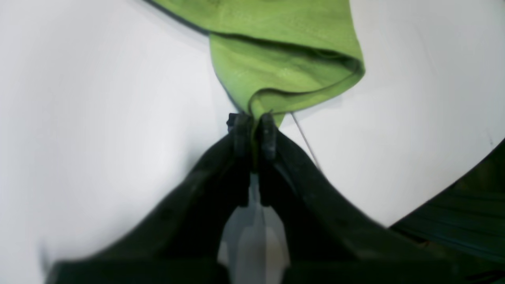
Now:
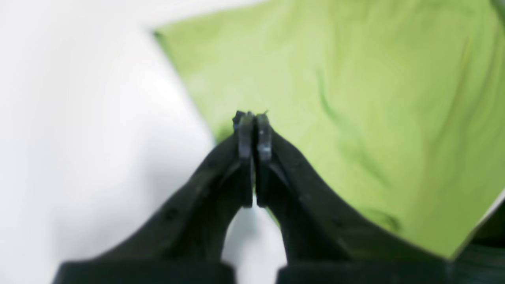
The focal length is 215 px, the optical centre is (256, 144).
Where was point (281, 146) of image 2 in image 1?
on the gripper
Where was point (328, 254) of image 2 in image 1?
on the gripper
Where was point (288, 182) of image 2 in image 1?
on the gripper
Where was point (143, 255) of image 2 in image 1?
on the gripper
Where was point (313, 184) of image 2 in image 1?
on the gripper
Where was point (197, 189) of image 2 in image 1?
on the gripper
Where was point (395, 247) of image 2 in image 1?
on the gripper
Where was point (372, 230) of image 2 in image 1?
on the gripper
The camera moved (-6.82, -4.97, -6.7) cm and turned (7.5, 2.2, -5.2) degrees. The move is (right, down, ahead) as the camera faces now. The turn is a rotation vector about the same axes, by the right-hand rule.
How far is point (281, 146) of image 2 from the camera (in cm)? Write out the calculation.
In image 1: it moves with the camera, so can't triangulate
Estimated depth ~ 9.2 cm
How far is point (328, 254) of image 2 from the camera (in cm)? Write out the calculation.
In image 1: it moves with the camera, so can't triangulate
Estimated depth ~ 5.4 cm
